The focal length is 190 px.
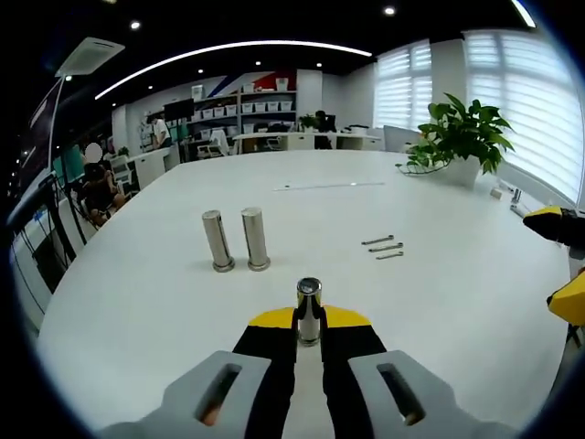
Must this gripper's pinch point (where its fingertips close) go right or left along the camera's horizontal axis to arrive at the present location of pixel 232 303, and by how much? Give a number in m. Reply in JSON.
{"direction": "left", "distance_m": 0.069}

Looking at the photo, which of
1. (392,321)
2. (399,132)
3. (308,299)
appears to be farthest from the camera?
(399,132)

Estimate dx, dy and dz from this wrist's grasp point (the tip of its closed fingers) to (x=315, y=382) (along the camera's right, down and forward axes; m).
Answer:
(0.004, 0.049, -0.017)

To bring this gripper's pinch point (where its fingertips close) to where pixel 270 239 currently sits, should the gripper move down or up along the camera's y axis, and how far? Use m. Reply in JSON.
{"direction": "up", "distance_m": 0.037}

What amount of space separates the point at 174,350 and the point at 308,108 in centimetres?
555.0

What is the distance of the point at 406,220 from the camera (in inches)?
11.75

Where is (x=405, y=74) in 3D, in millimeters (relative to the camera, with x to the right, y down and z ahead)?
(1882, -2763, 2446)

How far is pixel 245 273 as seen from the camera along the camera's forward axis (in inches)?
7.64

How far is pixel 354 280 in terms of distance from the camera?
187 mm

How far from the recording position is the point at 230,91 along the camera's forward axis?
406.5cm

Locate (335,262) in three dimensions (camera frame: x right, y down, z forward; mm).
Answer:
(34, 44, 213)

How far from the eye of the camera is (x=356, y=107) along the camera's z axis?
4357 millimetres

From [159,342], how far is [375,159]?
0.922 meters

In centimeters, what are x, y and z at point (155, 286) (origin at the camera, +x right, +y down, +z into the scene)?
(-16.7, 7.2, 16.2)

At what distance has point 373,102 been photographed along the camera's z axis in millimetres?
3664

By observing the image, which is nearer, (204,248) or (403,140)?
(204,248)

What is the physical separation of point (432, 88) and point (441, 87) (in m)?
0.200

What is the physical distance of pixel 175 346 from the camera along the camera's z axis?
109 millimetres

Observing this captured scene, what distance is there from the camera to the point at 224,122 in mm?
4310

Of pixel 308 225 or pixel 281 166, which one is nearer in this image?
pixel 308 225

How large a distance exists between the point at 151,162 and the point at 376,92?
4687mm

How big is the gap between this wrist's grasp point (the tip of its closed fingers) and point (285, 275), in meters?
0.082

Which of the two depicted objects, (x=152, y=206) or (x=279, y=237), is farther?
(x=152, y=206)

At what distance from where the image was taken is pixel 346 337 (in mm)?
71

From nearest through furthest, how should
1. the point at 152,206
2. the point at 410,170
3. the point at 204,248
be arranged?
1. the point at 204,248
2. the point at 152,206
3. the point at 410,170

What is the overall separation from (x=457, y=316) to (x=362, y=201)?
275mm

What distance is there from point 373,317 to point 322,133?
3.178 meters
